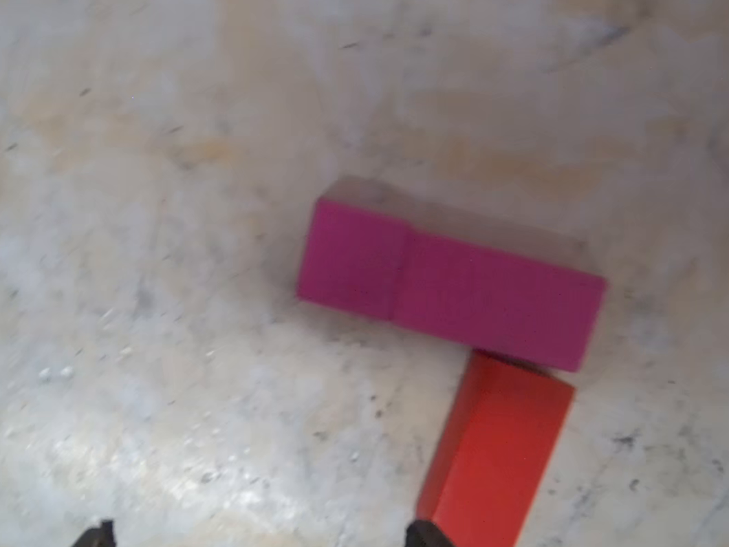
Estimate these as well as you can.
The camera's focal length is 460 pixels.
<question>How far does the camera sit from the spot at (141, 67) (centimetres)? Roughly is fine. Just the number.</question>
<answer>15</answer>
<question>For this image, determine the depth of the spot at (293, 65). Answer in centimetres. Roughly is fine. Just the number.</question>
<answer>16</answer>
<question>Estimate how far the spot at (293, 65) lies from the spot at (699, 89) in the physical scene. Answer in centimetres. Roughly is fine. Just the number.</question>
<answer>13</answer>
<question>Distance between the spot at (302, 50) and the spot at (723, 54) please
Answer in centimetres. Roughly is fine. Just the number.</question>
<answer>13</answer>
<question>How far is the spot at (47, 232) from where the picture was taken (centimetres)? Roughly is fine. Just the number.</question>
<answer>14</answer>
